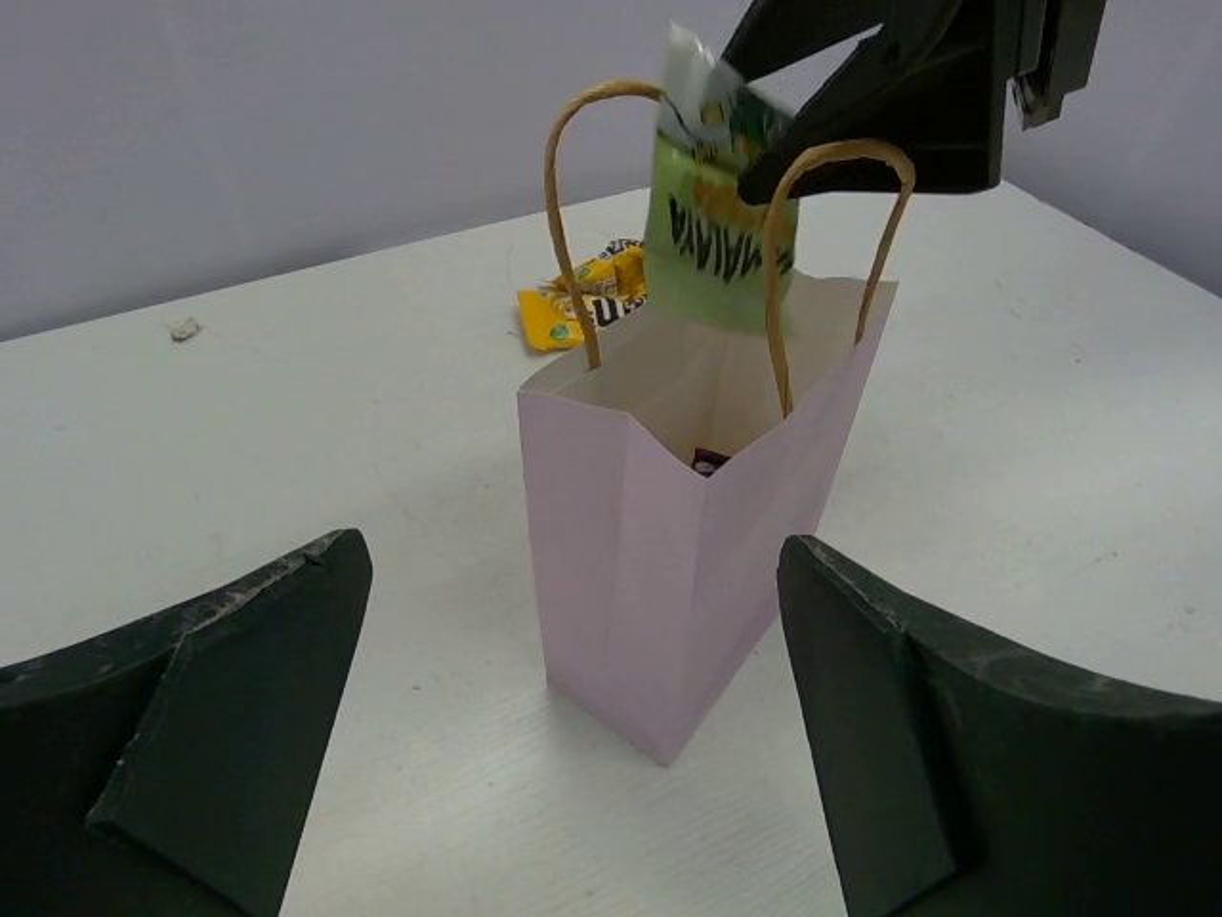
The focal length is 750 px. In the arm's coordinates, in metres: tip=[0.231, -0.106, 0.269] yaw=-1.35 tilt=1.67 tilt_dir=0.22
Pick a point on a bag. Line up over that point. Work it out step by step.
Bag: at (655, 554)
Going straight down, the gripper lands at: (570, 912)
Error right in the picture ≈ 0.030 m
Error up in the picture ≈ 0.077 m
Picture right, in the arm's axes = (cos(yaw), sin(yaw)) = (cos(-1.35), sin(-1.35)) = (0.219, -0.976)
Picture up, in the arm's axes = (-sin(yaw), cos(yaw)) = (0.976, 0.219)
Move = error right · picture right + error up · picture up = 0.030 · (0.219, -0.976) + 0.077 · (0.976, 0.219) = (0.082, -0.012) m
Goal = tip + move = (0.231, -0.106) + (0.082, -0.012) = (0.313, -0.118) m
Distance to move = √(0.082² + (-0.012)²) = 0.083 m
Lined up already (within 0.02 m)? 0.083 ≥ 0.02, so no
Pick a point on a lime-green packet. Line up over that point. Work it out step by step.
Lime-green packet: at (715, 123)
Going straight down, the gripper lands at: (570, 912)
Error right in the picture ≈ 0.044 m
Error up in the picture ≈ 0.164 m
Picture right, in the arm's axes = (cos(yaw), sin(yaw)) = (cos(-1.35), sin(-1.35)) = (0.219, -0.976)
Picture up, in the arm's axes = (-sin(yaw), cos(yaw)) = (0.976, 0.219)
Move = error right · picture right + error up · picture up = 0.044 · (0.219, -0.976) + 0.164 · (0.976, 0.219) = (0.170, -0.007) m
Goal = tip + move = (0.231, -0.106) + (0.170, -0.007) = (0.401, -0.113) m
Distance to move = √(0.170² + (-0.007)²) = 0.170 m
Lined up already (within 0.02 m)? 0.170 ≥ 0.02, so no
